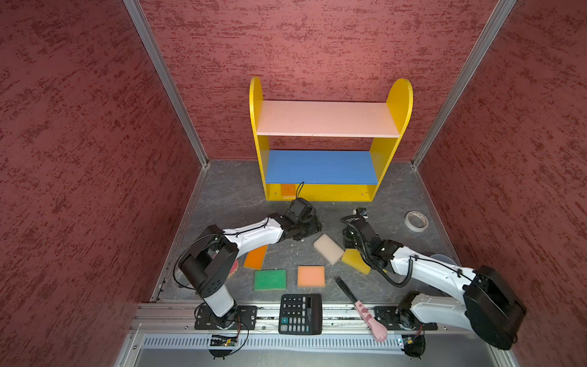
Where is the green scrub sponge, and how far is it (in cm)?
(264, 279), 82.3 cm
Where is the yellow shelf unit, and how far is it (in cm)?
(326, 175), 91.9 cm
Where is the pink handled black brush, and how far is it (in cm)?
(380, 333), 70.8 cm
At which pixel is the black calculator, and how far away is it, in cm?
(300, 314), 74.1 cm
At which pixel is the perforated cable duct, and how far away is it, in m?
(155, 342), 0.708 m
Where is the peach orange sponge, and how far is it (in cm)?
(307, 276), 82.0 cm
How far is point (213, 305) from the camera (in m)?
0.58
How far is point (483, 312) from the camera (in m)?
0.42
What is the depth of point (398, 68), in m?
0.88
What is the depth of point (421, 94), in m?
0.97
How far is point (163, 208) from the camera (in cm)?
90.2
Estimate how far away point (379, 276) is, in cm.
84.9
